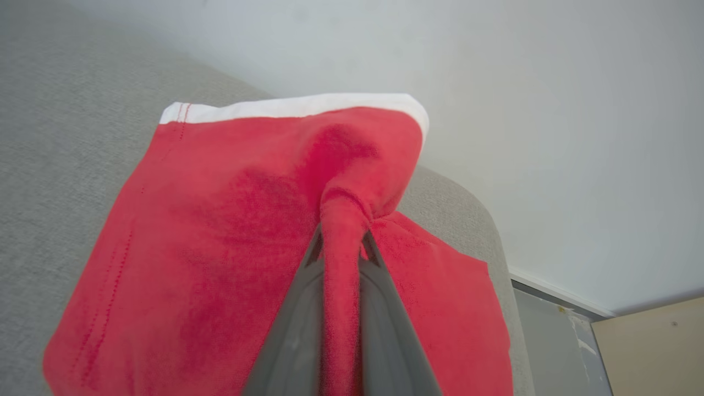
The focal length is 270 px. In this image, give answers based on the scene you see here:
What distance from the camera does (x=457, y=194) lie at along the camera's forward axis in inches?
13.11

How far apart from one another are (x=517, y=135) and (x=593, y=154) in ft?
0.44

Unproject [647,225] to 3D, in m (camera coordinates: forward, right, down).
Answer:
(0.503, 0.585, 0.013)

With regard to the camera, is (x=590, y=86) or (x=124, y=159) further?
(x=590, y=86)

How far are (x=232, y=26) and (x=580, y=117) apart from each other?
520mm

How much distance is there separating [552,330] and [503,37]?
738 millimetres

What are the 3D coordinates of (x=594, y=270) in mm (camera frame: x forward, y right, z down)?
(635, 591, 126)

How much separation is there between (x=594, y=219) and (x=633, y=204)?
0.07m

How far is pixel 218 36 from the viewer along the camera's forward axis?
0.38 metres

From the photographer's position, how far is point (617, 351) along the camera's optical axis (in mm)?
722

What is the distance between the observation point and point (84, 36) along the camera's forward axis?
9.11 inches

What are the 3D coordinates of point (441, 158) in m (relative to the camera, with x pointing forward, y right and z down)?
(0.477, 0.159, -0.107)

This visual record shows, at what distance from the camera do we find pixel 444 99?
40.1 centimetres

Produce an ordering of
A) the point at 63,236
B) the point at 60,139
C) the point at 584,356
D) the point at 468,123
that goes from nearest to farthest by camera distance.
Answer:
the point at 63,236, the point at 60,139, the point at 468,123, the point at 584,356

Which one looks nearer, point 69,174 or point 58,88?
point 69,174

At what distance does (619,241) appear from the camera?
548mm

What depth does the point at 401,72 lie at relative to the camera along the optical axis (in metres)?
0.38

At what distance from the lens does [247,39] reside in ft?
1.25

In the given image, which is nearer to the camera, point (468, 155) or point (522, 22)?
point (522, 22)

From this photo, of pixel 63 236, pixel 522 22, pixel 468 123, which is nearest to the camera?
pixel 63 236

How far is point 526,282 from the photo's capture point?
2.301ft

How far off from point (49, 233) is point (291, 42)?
35.7 centimetres

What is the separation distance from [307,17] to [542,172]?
17.61 inches
